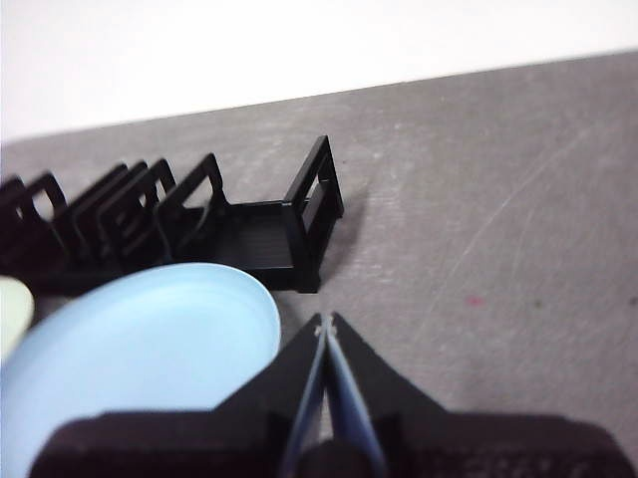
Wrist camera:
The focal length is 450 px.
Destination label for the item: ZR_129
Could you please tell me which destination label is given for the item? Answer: The destination label given for the item is ZR_129.
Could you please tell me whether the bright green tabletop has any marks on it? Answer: The tabletop is actually grey rather than bright green, and it has a few small marks, including a reddish spot.
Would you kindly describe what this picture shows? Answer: A dark gripper is positioned over a grey surface beside a light blue plate, with a black slotted rack behind it and part of another pale round item at the left edge.
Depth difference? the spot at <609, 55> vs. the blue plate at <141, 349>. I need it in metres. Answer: 0.309 m.
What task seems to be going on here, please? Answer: The gripper seems to be handling a light blue plate, possibly to place it in the black rack.
